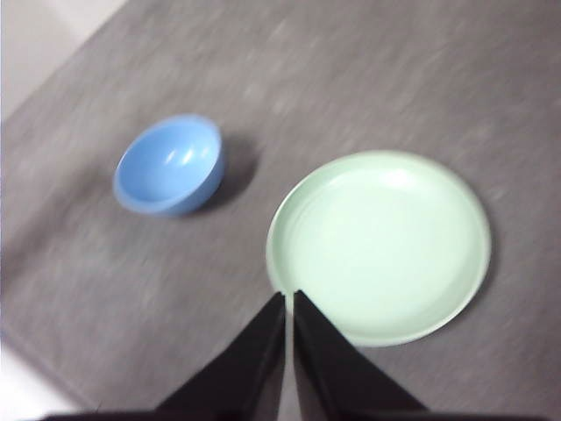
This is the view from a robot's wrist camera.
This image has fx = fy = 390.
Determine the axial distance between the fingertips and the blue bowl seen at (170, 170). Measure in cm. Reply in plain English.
39.6 cm or so.
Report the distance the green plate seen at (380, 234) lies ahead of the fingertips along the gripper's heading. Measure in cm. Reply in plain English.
25.4 cm in the pointing direction.
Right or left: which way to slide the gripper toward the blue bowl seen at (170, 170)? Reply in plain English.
Should be left.
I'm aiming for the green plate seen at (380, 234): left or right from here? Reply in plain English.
I'm going with right.
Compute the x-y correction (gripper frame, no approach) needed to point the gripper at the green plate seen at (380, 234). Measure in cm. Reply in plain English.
Move 9.3 cm right and 9.4 cm down.
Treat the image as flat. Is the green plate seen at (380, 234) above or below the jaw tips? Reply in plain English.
In the image, the green plate seen at (380, 234) is above the jaw tips.
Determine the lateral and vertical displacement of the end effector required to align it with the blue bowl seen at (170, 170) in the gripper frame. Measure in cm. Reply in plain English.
Move the gripper 15.3 cm left and 6.8 cm down.
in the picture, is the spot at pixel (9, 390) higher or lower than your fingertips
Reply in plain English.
The spot at pixel (9, 390) is lower in the picture.
